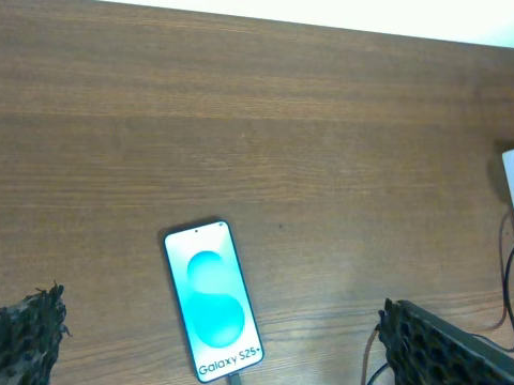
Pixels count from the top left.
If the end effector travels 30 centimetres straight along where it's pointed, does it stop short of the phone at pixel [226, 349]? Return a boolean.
false
